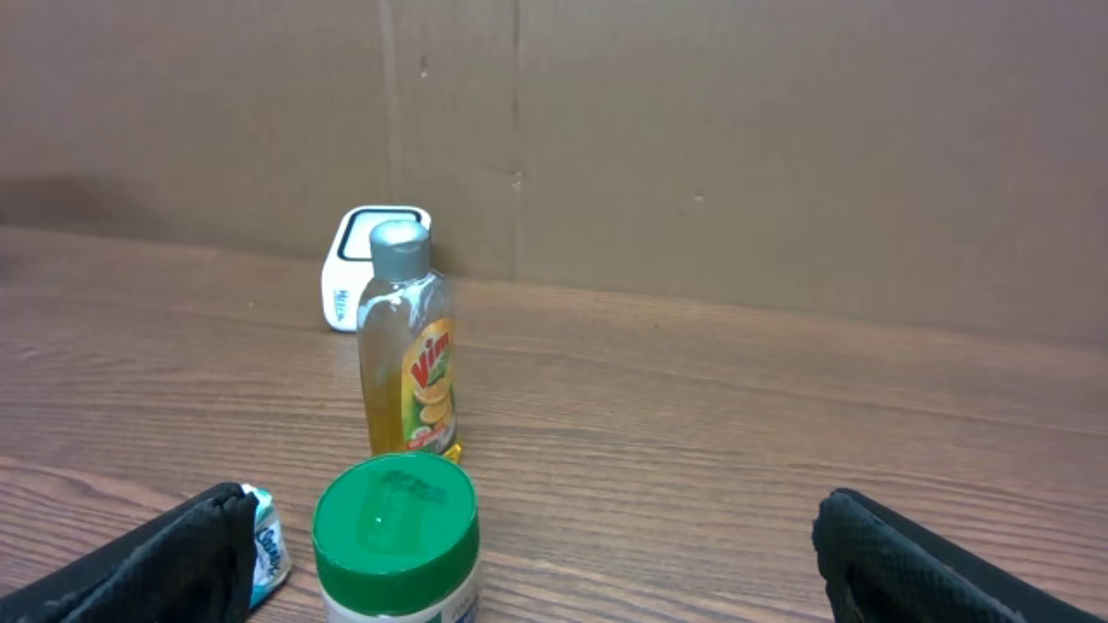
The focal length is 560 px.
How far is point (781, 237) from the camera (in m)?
0.579
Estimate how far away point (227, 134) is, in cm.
66.0
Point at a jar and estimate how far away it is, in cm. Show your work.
Position in the image: (393, 528)
Edges: (314, 538), (478, 538)
Apparent span = 478 - 314 = 164 px
Physical span ≈ 6.0 cm
Distance from the camera = focal length · physical span / apparent span = 560 · 6.0 / 164 = 20.5 cm
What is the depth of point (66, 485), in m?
0.343
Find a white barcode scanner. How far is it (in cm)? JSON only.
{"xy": [348, 267], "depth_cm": 51.2}
